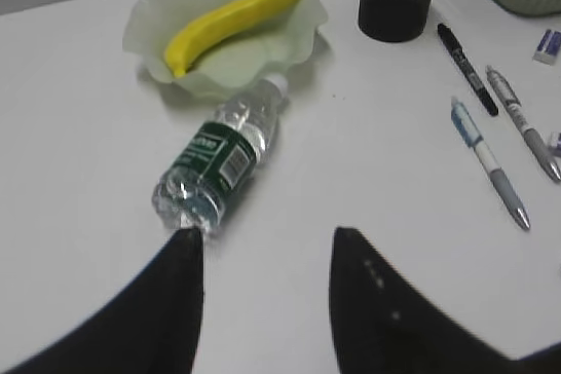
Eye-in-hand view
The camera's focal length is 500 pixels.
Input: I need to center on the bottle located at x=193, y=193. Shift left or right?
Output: left
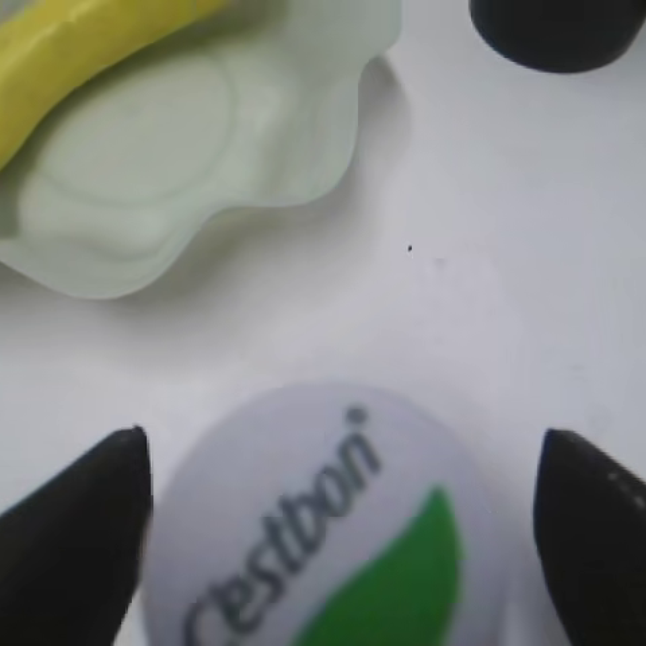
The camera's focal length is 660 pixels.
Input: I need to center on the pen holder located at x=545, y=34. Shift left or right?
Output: right
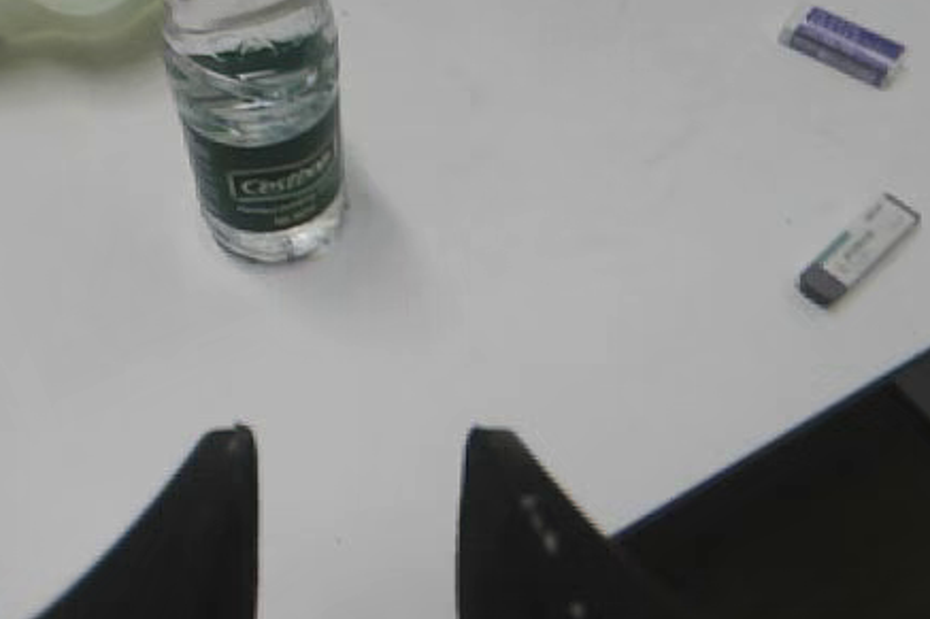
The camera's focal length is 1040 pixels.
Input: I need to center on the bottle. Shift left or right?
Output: left
